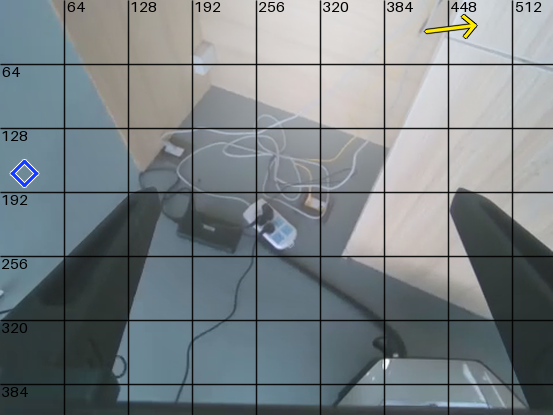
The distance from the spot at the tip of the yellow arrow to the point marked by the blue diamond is one hundred twenty centimetres.
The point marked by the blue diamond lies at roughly one hundred thirteen centimetres from the camera.
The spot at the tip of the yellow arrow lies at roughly forty-five centimetres from the camera.
